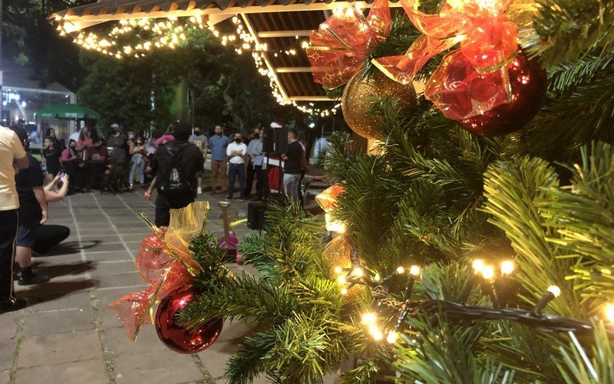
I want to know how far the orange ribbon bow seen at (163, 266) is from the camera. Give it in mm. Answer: 698
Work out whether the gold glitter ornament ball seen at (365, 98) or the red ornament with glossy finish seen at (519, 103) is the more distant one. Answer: gold glitter ornament ball
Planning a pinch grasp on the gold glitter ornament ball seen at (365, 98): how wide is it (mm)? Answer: 88
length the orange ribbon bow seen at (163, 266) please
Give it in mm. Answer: 168
